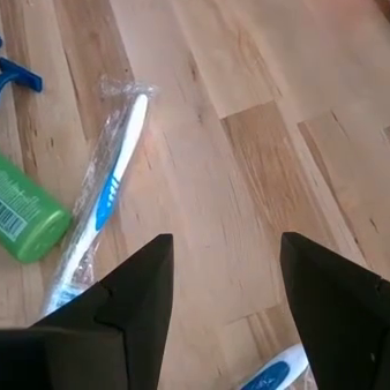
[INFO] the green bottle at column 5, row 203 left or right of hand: Left.
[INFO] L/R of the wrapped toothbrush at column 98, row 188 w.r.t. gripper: Left.
